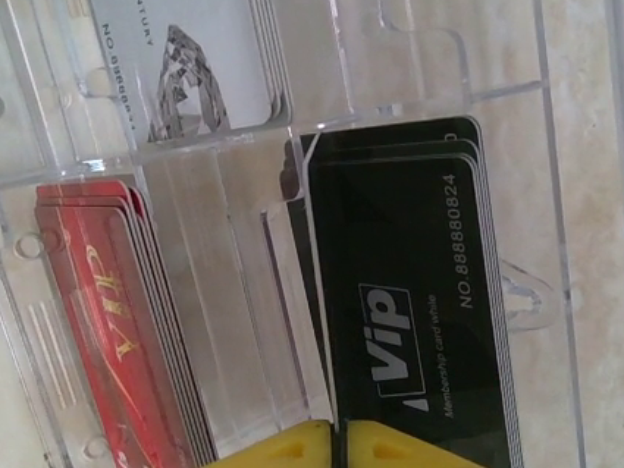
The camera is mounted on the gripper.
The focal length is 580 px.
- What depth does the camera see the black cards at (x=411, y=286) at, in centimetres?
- 11.8 cm.
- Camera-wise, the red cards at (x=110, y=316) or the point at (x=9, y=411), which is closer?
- The red cards at (x=110, y=316).
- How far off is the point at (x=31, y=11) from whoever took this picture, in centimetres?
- 15.1 cm.
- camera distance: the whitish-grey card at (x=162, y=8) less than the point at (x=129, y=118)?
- Yep.
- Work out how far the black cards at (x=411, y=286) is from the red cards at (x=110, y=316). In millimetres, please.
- 69 mm.
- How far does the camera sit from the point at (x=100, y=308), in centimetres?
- 13.8 cm.
